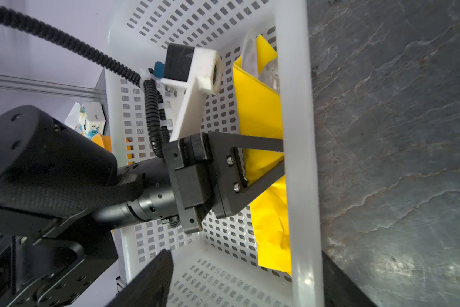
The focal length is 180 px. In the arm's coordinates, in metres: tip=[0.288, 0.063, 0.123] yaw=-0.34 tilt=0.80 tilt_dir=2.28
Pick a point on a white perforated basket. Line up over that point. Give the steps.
White perforated basket: at (224, 290)
Where the gripper would land: (314, 202)
Offset right in the picture ≈ -0.092 m
Offset up in the picture ≈ -0.115 m
Picture right, in the arm's axes = (cos(yaw), sin(yaw)) = (cos(-0.34), sin(-0.34)) = (0.943, -0.333)
Picture up, in the arm's axes = (-sin(yaw), cos(yaw)) = (0.333, 0.943)
Move = offset right * picture right + offset up * picture up = -0.092 * (0.943, -0.333) + (-0.115) * (0.333, 0.943) = (-0.125, -0.078) m
Goal = tip + move = (0.288, 0.063) + (-0.125, -0.078) = (0.163, -0.015) m
Length of the move = sqrt((-0.125)^2 + (-0.078)^2) = 0.147 m
Lined up before the move (within 0.02 m)? 0.147 >= 0.02, so no
